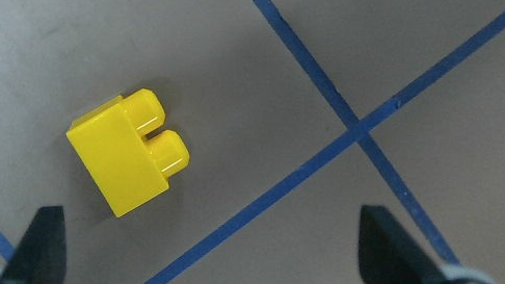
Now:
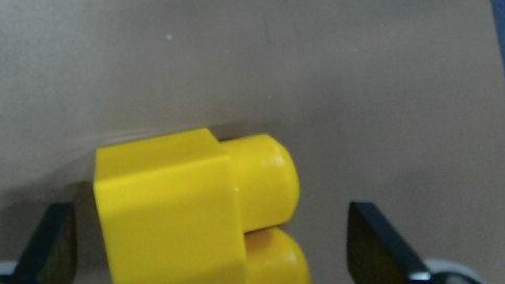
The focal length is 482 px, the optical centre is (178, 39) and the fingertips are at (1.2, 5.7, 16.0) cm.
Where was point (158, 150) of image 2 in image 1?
[95, 111]
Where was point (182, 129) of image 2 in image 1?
[109, 99]
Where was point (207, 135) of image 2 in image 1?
[119, 97]
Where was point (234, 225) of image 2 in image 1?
[132, 132]
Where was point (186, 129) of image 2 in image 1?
[111, 98]
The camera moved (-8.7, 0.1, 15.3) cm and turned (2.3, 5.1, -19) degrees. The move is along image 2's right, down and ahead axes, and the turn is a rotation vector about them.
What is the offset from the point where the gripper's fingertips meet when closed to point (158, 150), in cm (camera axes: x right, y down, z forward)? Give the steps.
Match in image 1: (95, 111)
Lens distortion: small
Without the rotation = (95, 111) rotated by (-2.3, -5.1, 19) degrees = (27, 93)
Disparity in x = 27 - 158 = -131 px
Pixels from centre = 27 - 178 = -151 px
Depth = (focal length · move right - pixels from centre · move ahead) / disparity = (482 · (-8.7) - (-151) · 15.3) / (-131) = (-4193.4 - (-2310.3)) / (-131) = -1883.1 / (-131) = 14.4 cm
Right of the camera = (x - centre x) · depth / focal length = (158 - 178) · 14.4 / 482 = -0.6 cm
Down from the camera = (y - centre y) · depth / focal length = (150 - 39) · 14.4 / 482 = 3.3 cm
Offset = (right, down, depth) - fingertips = (-0.6, 3.3, 14.4) - (1.2, 5.7, 16.0) = (-1.8, -2.4, -1.6) cm
Between the fingers? no
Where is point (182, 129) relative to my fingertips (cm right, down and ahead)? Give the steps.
Match in image 1: (109, 99)
Lens distortion: small
Without the rotation = (109, 99) rotated by (-2.3, -5.1, 19) degrees = (45, 86)
Disparity in x = 45 - 182 = -137 px
Pixels from centre = 45 - 178 = -133 px
Depth = (focal length · move right - pixels from centre · move ahead) / disparity = (482 · (-8.7) - (-133) · 15.3) / (-137) = (-4193.4 - (-2034.9)) / (-137) = -2158.5 / (-137) = 15.8 cm
Right of the camera = (x - centre x) · depth / focal length = (182 - 178) · 15.8 / 482 = 0.1 cm
Down from the camera = (y - centre y) · depth / focal length = (129 - 39) · 15.8 / 482 = 3.0 cm
Offset = (right, down, depth) - fingertips = (0.1, 3.0, 15.8) - (1.2, 5.7, 16.0) = (-1.1, -2.7, -0.2) cm
Between the fingers? no
